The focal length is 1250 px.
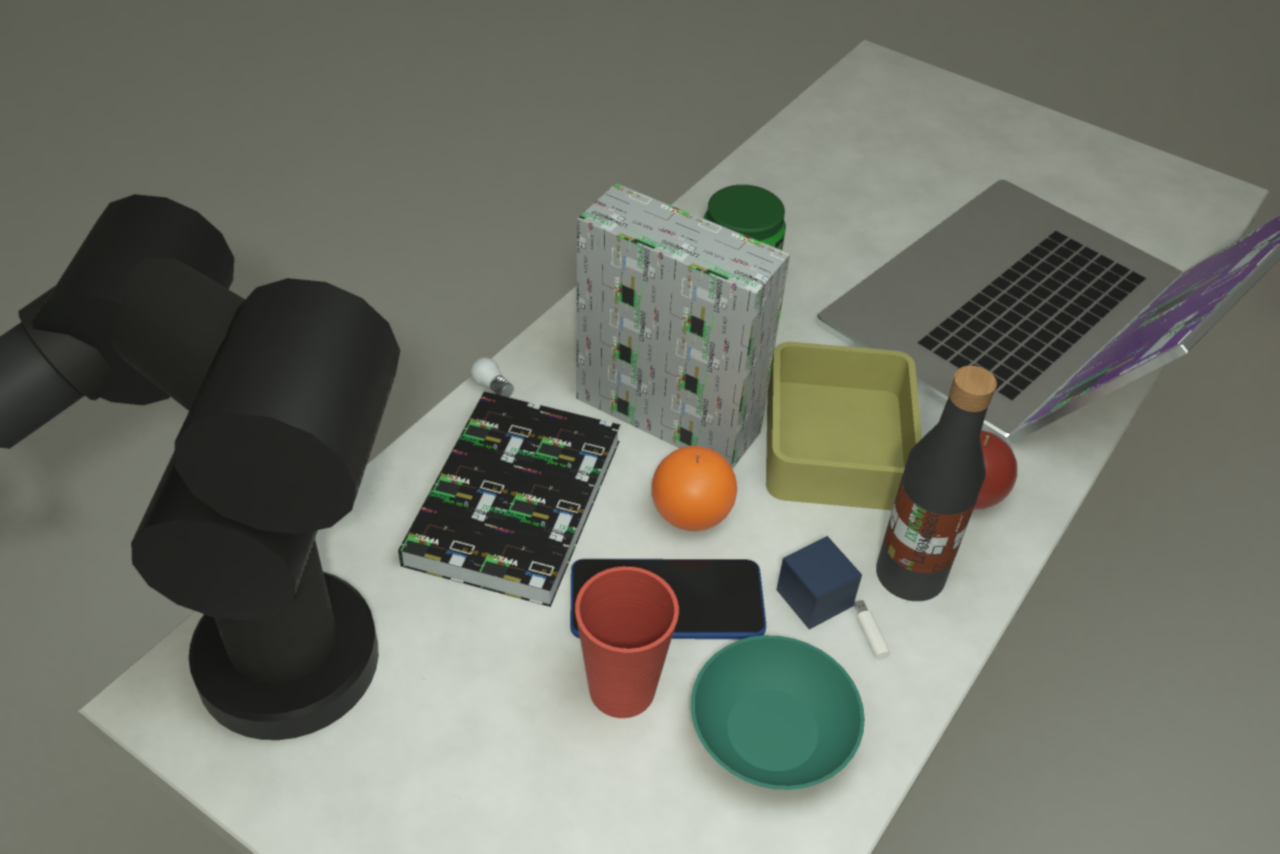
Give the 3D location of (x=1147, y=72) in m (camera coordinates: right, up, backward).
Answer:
(1.247, 0.871, -3.065)

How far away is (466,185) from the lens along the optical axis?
8.645 feet

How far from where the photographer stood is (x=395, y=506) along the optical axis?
3.575ft

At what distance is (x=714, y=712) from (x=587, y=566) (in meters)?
0.170

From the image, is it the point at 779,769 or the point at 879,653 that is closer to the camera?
the point at 779,769

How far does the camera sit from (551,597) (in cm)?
102.5

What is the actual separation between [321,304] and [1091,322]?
840 millimetres

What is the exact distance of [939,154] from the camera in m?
1.492

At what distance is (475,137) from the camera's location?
9.043ft

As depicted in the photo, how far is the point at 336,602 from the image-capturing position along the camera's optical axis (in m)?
0.977

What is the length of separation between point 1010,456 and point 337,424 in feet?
2.028

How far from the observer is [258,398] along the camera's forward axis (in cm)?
69.1

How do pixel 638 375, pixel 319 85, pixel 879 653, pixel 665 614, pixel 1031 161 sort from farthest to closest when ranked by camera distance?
pixel 319 85 → pixel 1031 161 → pixel 638 375 → pixel 879 653 → pixel 665 614

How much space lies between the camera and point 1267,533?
207.3 centimetres

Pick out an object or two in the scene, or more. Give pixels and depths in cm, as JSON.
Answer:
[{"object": "block", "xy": [818, 582], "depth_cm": 99.6}, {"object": "bin", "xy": [840, 424], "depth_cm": 117.6}]

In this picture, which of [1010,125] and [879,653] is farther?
[1010,125]

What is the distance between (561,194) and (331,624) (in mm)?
1806

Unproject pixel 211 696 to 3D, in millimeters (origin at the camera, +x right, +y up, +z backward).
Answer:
(-315, -198, -917)
